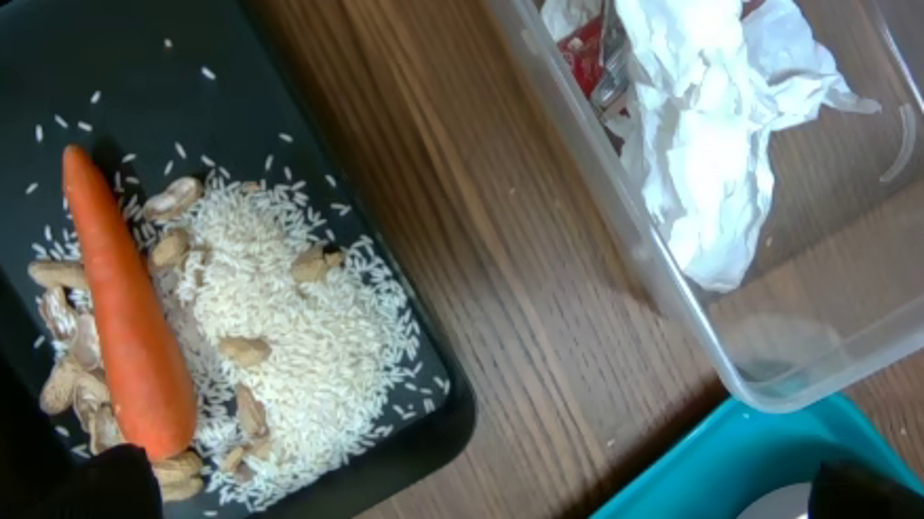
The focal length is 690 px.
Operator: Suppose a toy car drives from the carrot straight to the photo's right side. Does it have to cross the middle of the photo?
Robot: Yes
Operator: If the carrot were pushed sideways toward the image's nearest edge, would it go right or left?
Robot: Left
